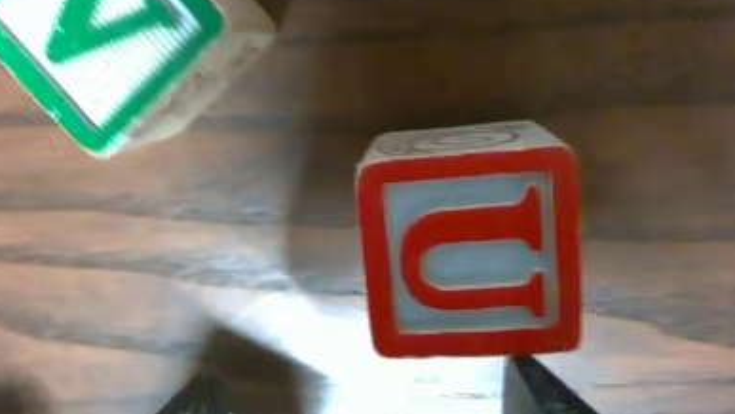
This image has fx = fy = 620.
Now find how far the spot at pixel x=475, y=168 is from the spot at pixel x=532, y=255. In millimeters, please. I get 14 mm.
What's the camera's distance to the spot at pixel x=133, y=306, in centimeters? 12.7 cm from the camera.
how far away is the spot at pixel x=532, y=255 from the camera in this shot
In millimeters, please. Close to 85 mm.
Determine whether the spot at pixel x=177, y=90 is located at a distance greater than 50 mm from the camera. Yes
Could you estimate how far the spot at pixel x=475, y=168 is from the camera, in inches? That's 3.3 in.
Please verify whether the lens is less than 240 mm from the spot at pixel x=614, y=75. Yes
